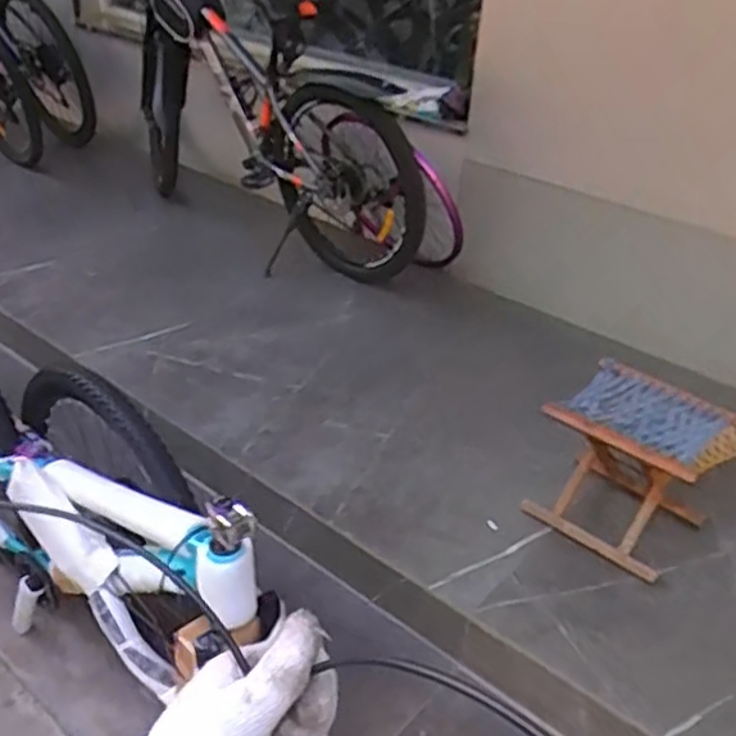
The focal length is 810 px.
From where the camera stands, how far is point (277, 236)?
2.42 m

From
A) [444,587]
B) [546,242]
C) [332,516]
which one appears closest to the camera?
[444,587]

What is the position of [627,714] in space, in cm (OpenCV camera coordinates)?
(43.3, 57.9, 134.6)

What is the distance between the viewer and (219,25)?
213.9 centimetres

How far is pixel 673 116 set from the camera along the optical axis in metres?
2.22

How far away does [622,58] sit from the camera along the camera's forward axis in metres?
2.13

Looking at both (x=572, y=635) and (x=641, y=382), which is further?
(x=641, y=382)

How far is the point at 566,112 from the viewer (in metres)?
2.25

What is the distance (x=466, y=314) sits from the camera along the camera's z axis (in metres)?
2.32

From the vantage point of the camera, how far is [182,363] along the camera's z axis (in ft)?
6.88

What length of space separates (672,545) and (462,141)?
1.20 metres

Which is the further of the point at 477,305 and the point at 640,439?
the point at 477,305

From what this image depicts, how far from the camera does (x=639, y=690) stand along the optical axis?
4.512 feet

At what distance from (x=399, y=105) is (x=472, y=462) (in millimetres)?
1005

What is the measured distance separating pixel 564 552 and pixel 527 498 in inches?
5.30

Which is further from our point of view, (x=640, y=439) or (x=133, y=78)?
(x=133, y=78)

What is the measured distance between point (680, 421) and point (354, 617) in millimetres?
711

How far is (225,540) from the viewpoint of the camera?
109.9 centimetres

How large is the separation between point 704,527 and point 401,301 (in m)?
1.04

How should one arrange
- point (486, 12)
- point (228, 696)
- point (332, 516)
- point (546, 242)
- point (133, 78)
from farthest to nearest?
point (133, 78), point (546, 242), point (486, 12), point (332, 516), point (228, 696)

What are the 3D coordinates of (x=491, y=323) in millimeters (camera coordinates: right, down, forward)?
(339, -120, 2262)

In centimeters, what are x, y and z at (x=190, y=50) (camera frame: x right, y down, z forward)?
(-50.0, -88.8, 229.7)

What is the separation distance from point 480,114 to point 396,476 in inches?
40.19
